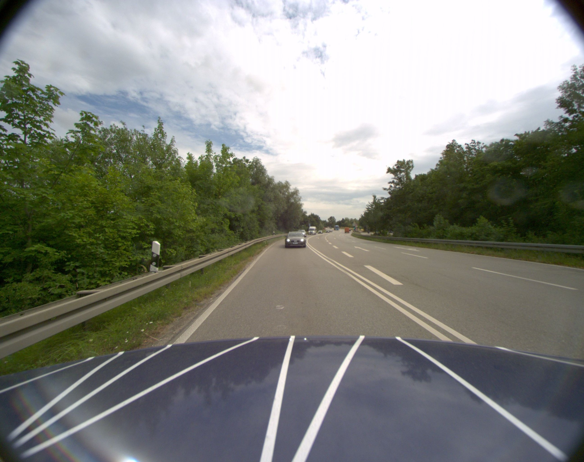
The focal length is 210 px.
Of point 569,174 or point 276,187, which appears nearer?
point 569,174

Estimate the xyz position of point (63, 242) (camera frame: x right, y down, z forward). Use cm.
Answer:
(-504, 20, 451)

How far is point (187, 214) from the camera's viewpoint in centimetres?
758

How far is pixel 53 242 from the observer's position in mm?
4564

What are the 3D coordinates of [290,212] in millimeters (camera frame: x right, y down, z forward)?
(-598, -5170, 51956)

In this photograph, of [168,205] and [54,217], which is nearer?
[54,217]

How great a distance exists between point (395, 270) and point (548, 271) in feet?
17.2

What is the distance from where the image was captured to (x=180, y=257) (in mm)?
7620

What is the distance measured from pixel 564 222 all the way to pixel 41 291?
19.6 meters

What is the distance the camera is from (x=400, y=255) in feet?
41.5

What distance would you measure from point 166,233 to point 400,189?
28498 mm

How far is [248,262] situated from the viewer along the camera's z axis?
10288 mm

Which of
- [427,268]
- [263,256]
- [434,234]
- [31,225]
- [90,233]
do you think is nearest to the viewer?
[31,225]

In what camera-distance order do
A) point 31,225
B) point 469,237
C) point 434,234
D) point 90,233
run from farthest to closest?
point 434,234
point 469,237
point 90,233
point 31,225

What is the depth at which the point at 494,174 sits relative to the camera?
62.0 ft

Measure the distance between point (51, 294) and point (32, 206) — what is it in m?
1.69

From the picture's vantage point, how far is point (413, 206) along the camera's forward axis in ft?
86.2

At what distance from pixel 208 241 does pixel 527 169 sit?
2639 cm

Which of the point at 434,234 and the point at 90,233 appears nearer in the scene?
the point at 90,233

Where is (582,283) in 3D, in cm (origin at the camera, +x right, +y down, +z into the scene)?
(834, 143, 590)

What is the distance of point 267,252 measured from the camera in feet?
50.9

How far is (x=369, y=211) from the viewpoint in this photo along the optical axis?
142 feet

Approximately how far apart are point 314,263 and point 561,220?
12.6 m
